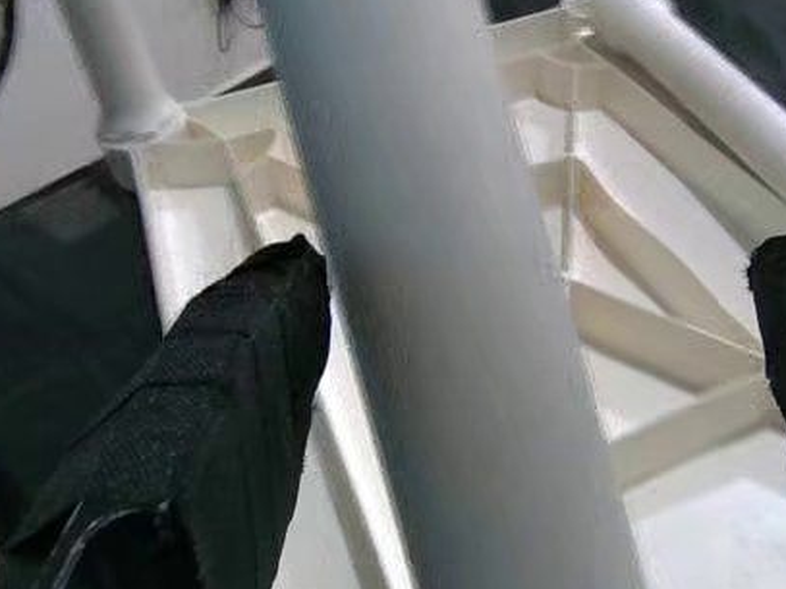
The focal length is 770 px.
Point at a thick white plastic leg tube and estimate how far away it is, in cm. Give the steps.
Pixel: (516, 530)
Edges: (321, 220), (524, 164)
Span in pixels = sqrt((524 - 321)**2 + (220 - 164)**2) = 211 px
Physical span ~ 2.9 cm
Depth = focal length * physical span / span in pixels = 770 * 2.9 / 211 = 10.6 cm
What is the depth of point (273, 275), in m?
0.089
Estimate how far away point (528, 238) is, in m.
0.104
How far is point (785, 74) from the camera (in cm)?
61.8
